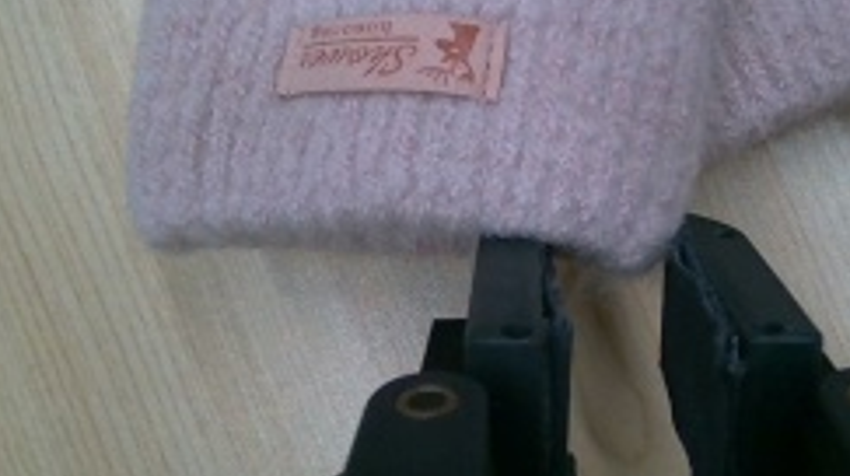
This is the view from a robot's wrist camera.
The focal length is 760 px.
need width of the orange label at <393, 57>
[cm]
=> 1.0 centimeters
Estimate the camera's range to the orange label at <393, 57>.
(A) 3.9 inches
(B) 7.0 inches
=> A
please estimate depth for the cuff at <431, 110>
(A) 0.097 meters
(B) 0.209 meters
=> A
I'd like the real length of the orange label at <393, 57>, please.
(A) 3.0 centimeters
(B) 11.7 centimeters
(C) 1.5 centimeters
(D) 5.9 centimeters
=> A
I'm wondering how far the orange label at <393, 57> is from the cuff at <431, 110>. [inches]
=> 0.3 inches
